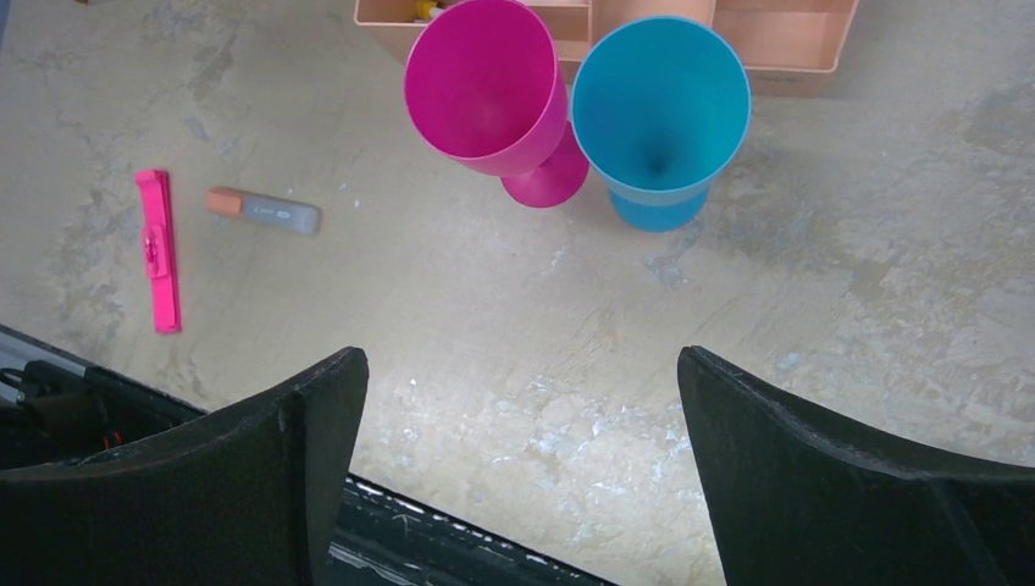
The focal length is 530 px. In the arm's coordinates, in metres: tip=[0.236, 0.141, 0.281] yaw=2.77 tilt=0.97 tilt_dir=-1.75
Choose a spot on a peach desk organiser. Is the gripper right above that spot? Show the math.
Peach desk organiser: at (785, 36)
Going straight down, the gripper lands at: (617, 337)
Offset right in the image ≈ 0.125 m
Offset up in the image ≈ 0.222 m
Image right, in the arm's axes = (cos(yaw), sin(yaw)) = (cos(2.77), sin(2.77)) = (-0.932, 0.363)
Image up, in the arm's axes = (-sin(yaw), cos(yaw)) = (-0.363, -0.932)
Move = offset right · image right + offset up · image up = 0.125 · (-0.932, 0.363) + 0.222 · (-0.363, -0.932) = (-0.197, -0.162) m
Target = tip + move = (0.236, 0.141) + (-0.197, -0.162) = (0.039, -0.021) m
Length of the move = √((-0.197)² + (-0.162)²) = 0.255 m
Lined up (within 0.02 m)? 0.255 ≥ 0.02, so no
